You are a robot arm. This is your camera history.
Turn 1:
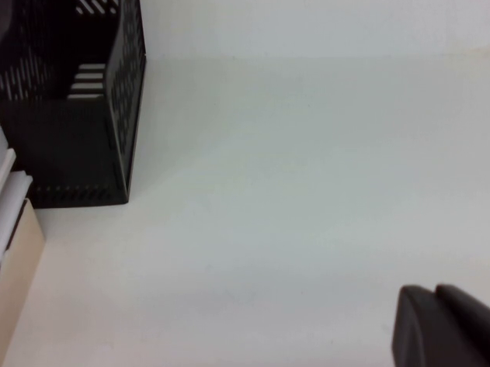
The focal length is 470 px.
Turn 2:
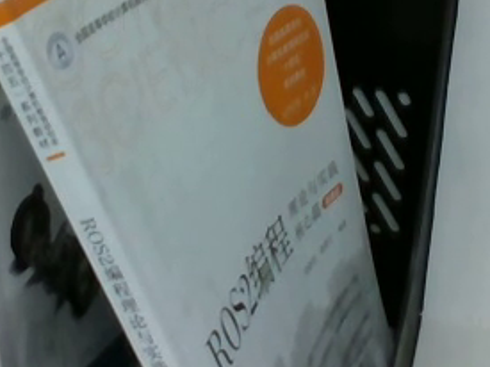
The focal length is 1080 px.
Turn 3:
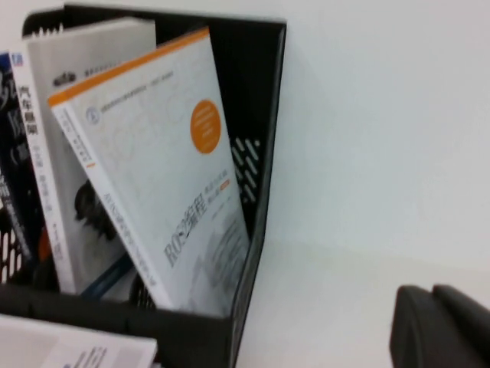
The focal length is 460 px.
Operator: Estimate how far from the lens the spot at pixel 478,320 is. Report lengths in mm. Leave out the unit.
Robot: 95
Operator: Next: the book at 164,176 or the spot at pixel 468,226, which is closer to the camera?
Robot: book at 164,176
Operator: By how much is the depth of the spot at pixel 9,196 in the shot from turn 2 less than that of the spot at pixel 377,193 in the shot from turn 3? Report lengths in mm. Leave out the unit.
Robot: 165
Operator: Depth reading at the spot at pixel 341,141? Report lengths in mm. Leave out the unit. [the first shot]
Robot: 460
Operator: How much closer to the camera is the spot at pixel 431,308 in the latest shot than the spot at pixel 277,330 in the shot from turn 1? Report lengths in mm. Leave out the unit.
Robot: 202
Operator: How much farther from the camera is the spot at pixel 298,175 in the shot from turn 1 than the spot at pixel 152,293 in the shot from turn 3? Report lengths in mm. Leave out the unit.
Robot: 59
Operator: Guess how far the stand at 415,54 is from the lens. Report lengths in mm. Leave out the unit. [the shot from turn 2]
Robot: 540
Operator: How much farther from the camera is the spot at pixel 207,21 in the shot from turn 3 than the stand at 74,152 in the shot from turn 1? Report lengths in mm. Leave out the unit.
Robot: 163
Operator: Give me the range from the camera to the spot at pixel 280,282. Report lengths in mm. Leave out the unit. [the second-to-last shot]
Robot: 445
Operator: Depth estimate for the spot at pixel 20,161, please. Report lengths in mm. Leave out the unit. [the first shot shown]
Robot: 332
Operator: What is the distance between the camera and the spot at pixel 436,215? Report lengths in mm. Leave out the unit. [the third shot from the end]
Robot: 389
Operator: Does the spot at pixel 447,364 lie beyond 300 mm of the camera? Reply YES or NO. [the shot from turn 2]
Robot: YES
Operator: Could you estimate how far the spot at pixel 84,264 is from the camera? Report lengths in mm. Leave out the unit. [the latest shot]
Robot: 415
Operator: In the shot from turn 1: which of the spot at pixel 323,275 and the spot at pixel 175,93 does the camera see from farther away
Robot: spot at pixel 175,93
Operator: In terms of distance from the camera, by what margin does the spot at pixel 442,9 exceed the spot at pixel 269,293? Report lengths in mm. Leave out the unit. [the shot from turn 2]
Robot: 91
